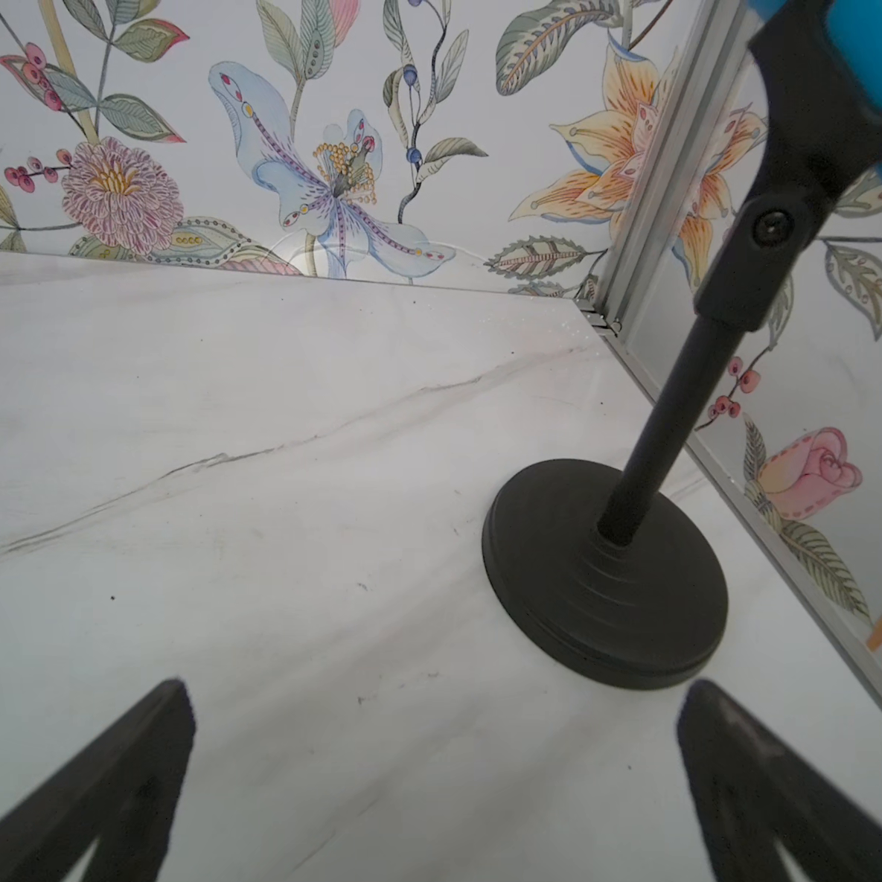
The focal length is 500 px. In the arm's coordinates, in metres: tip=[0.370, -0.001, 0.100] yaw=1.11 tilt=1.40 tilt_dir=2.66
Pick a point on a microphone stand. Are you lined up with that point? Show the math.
Microphone stand: at (601, 566)
Going straight down, the gripper lands at: (380, 865)
Error right in the picture ≈ 0.090 m
Error up in the picture ≈ 0.097 m
Picture right, in the arm's axes = (cos(yaw), sin(yaw)) = (cos(1.11), sin(1.11)) = (0.445, 0.896)
Picture up, in the arm's axes = (-sin(yaw), cos(yaw)) = (-0.896, 0.445)
Move = error right · picture right + error up · picture up = 0.090 · (0.445, 0.896) + 0.097 · (-0.896, 0.445) = (-0.047, 0.124) m
Goal = tip + move = (0.370, -0.001) + (-0.047, 0.124) = (0.323, 0.123) m
Length of the move = √((-0.047)² + 0.124²) = 0.133 m
Lined up (within 0.02 m)? 0.133 ≥ 0.02, so no
